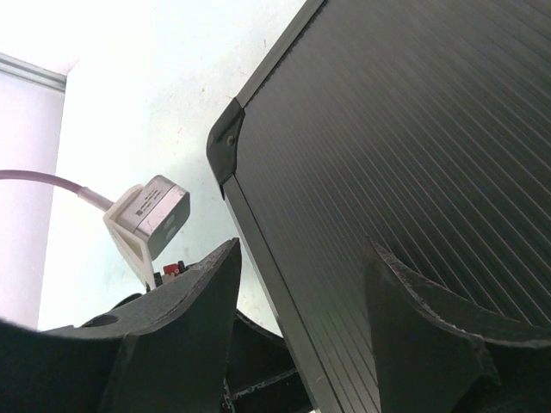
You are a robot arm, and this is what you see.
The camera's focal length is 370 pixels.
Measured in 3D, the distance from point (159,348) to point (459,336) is 2 inches.
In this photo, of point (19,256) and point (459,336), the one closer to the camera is point (459,336).
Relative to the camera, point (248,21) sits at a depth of 15 inches.
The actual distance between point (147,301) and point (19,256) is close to 35 inches.
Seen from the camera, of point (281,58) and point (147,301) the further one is point (281,58).
